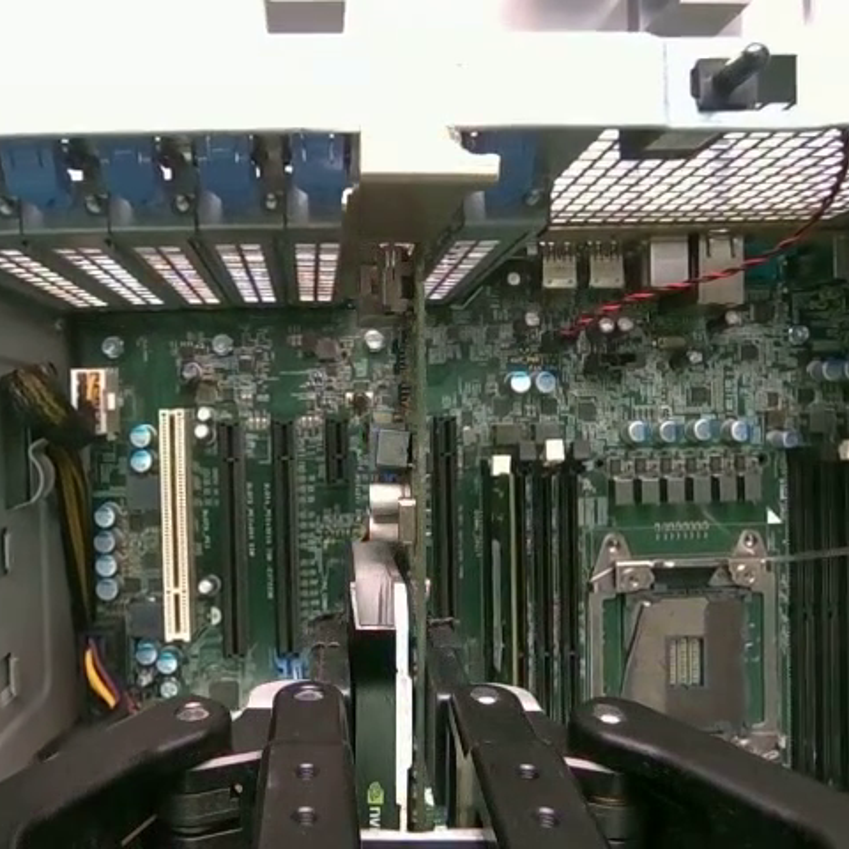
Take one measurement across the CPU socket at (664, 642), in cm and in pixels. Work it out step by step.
Actual size ≈ 7.7 cm
Endpoints: (586, 644), (775, 641)
Size in the image = √((775 − 586)² + (644 − 641)²) = 189 px
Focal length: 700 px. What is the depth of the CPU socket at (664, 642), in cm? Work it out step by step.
Depth = focal length × actual size / size in the image = 700 × 7.7 / 189 = 28.5 cm
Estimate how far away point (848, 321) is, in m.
0.277
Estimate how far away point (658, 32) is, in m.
0.273
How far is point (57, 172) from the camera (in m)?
0.148
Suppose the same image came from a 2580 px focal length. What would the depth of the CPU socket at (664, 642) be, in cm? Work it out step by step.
Depth = focal length × actual size / size in the image = 2580 × 7.7 / 189 = 105.1 cm
